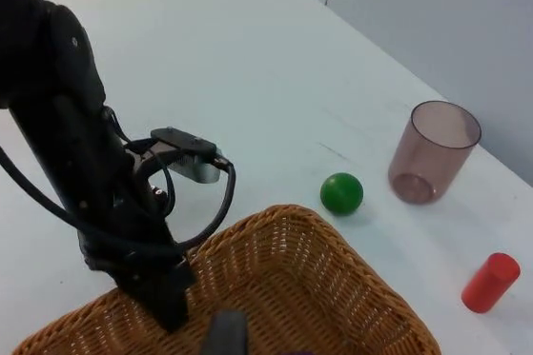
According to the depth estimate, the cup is 62.1 cm from the camera.
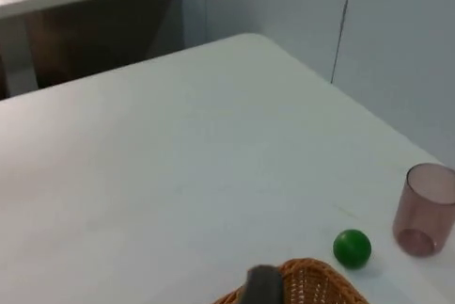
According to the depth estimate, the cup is 69.9 cm from the camera.
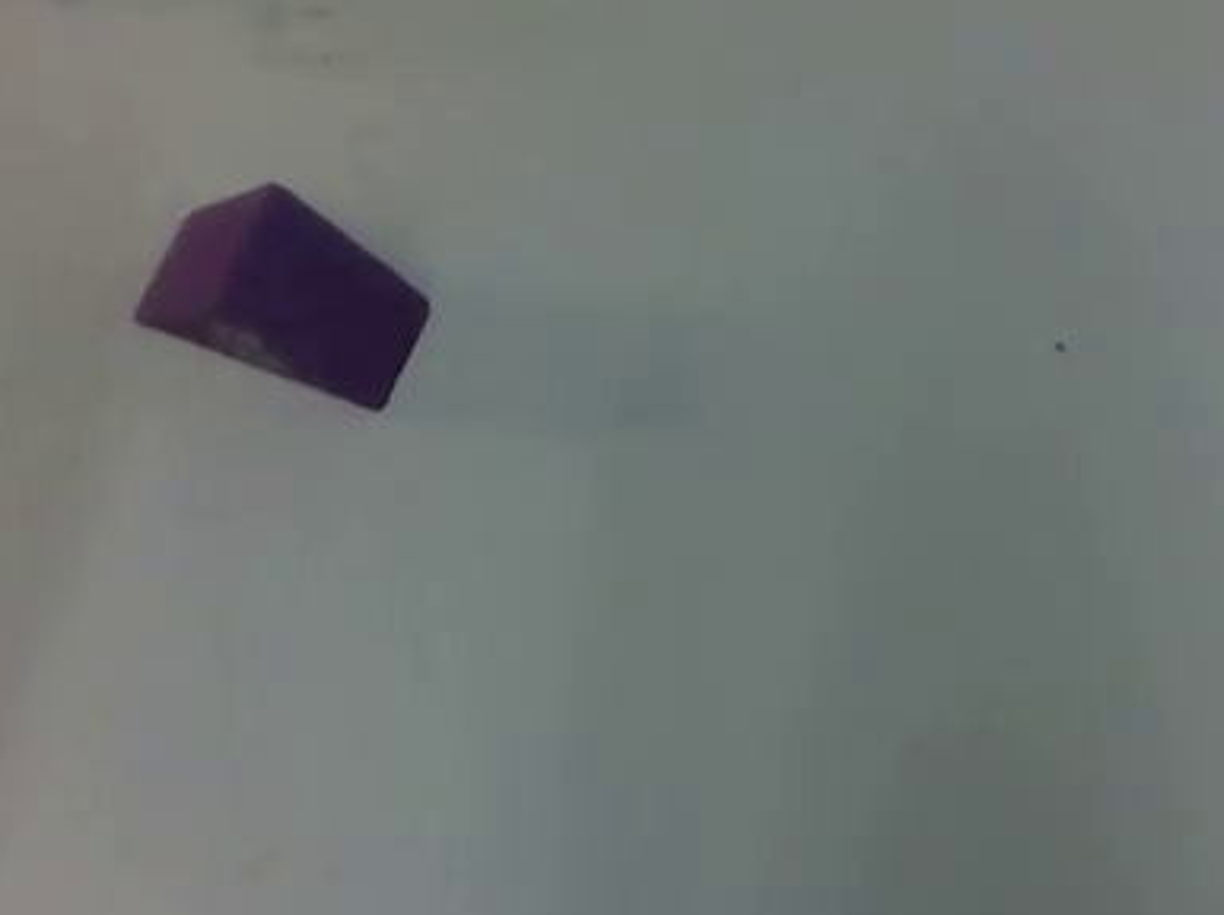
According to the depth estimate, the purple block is 39.3 cm from the camera.
